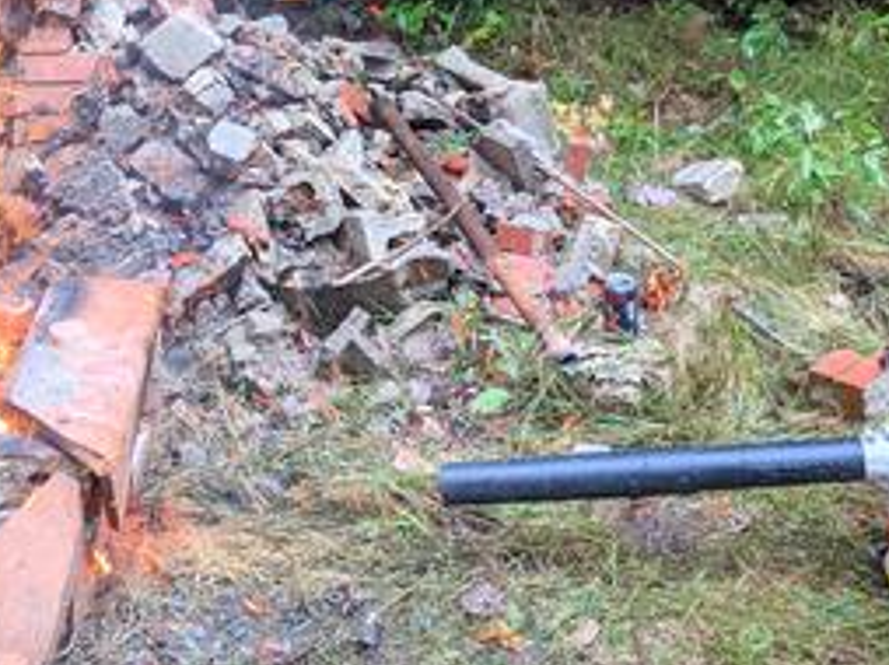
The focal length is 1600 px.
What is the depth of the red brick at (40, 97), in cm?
493.0
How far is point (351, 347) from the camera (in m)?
4.355
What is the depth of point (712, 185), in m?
5.668
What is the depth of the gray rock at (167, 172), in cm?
480.1
